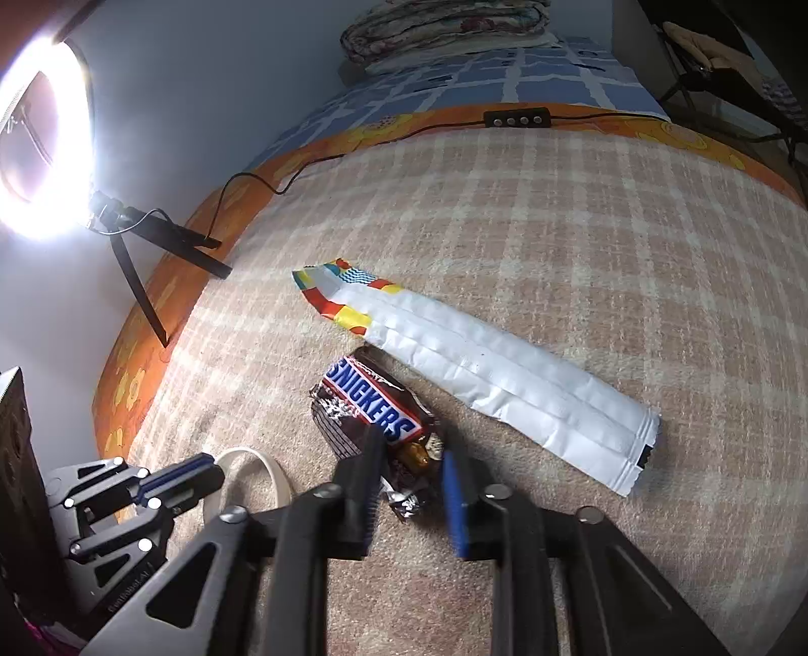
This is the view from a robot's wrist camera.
open gripper how much for the white packet, in m? -> About 0.034 metres.
Of the white packet and the white strip, which has the smaller depth? -> The white packet.
